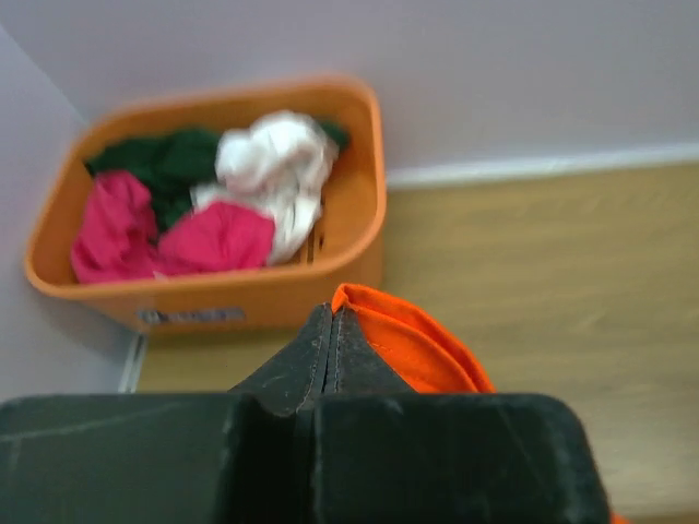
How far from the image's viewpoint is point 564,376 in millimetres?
461

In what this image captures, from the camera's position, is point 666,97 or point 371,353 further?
point 666,97

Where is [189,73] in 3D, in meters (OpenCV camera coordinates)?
(-0.199, -0.237, 0.516)

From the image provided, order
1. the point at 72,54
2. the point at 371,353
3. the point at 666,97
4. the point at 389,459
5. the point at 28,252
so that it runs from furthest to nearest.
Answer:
the point at 666,97
the point at 72,54
the point at 28,252
the point at 371,353
the point at 389,459

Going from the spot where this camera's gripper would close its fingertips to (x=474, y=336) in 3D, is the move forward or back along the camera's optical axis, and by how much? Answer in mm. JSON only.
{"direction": "forward", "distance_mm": 349}

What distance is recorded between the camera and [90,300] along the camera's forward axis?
0.425 meters

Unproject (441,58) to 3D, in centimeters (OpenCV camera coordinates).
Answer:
(10.4, -24.4, 49.4)

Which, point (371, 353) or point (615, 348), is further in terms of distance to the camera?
point (615, 348)

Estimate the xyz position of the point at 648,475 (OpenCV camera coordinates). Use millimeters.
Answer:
(283, 198, 404)

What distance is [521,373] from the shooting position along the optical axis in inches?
18.47

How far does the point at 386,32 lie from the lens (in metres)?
0.470

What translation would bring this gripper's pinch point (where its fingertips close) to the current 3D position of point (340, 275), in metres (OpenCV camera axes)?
(-0.006, -0.009, 0.252)

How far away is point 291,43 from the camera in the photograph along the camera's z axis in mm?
483

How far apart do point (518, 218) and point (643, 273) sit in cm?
16.0

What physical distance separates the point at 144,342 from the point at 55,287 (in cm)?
17.0

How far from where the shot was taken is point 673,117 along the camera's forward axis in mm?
554

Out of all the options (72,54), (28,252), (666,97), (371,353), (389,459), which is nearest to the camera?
(389,459)

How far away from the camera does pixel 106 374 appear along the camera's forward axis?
1.810 feet

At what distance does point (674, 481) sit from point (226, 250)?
51.6 centimetres

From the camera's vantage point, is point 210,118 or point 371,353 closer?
point 371,353

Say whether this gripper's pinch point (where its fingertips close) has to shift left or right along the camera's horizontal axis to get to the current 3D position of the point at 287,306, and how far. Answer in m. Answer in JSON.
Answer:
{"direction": "left", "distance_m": 0.063}

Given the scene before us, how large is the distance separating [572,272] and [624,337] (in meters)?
0.094

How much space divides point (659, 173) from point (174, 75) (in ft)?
2.136

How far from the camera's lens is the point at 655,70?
1.642ft

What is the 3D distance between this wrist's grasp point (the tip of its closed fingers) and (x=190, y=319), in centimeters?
38.5

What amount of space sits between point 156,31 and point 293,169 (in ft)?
0.701

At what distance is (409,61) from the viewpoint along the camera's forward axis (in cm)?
49.9
